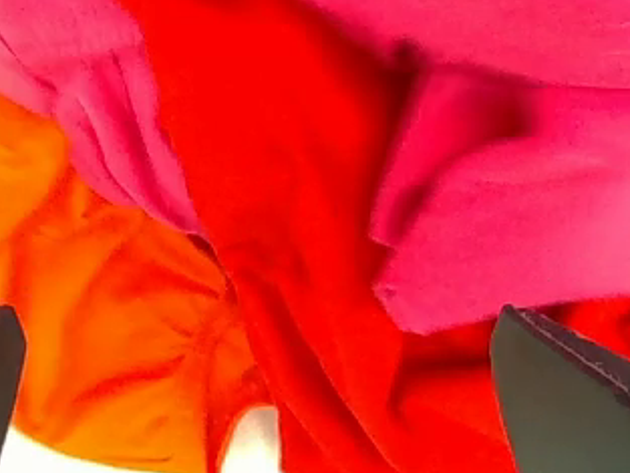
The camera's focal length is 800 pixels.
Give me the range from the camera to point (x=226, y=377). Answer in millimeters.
From the lens, point (x=226, y=377) is about 313 mm away.
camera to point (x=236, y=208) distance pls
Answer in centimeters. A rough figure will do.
The estimated depth of point (x=236, y=208) from the camera is 22 cm.
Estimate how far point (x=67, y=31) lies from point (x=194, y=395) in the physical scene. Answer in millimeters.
Measured in 3D, the distance from point (x=194, y=395) to point (x=67, y=31) is 150 mm.
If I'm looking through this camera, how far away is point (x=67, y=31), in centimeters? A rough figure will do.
The depth of point (x=67, y=31) is 22 cm.
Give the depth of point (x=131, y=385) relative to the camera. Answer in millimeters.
In camera coordinates, point (x=131, y=385) has a depth of 297 mm.
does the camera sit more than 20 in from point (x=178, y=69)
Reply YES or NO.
NO
